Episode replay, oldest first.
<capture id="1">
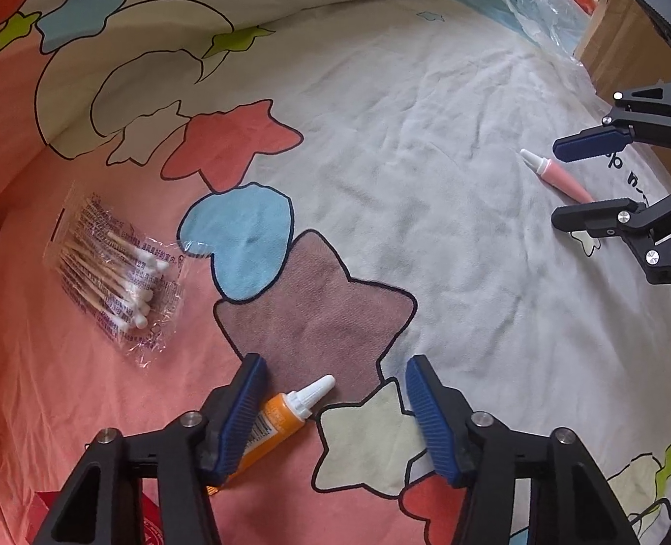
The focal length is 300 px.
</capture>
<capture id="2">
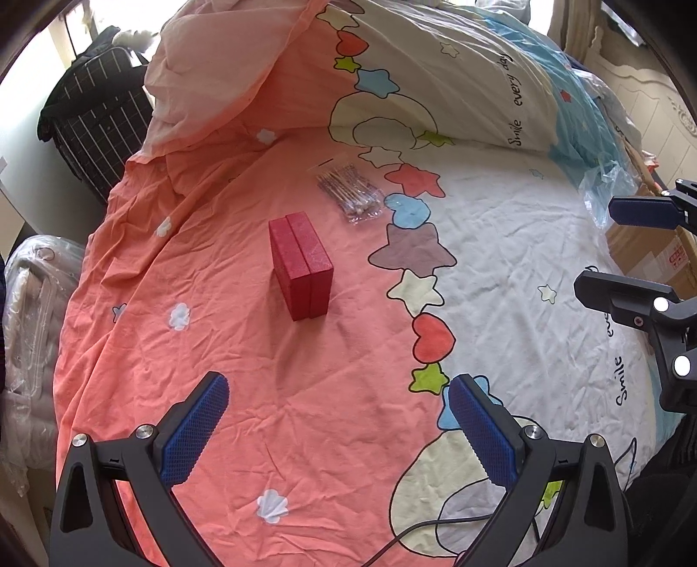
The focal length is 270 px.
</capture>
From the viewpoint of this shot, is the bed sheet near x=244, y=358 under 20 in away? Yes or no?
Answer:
Yes.
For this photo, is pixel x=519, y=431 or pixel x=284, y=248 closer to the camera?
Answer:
pixel x=519, y=431
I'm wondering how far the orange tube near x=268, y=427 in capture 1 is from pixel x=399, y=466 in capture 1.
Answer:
About 2.2 in apart.
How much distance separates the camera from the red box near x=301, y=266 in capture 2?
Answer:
Around 7.8 in.
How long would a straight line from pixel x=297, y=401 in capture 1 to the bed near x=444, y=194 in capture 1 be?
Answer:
Straight line: 4.8 in.
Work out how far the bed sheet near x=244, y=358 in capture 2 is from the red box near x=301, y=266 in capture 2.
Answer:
Roughly 4.1 in in a straight line.
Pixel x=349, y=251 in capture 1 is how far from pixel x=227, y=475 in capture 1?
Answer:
They're about 4.0 in apart.
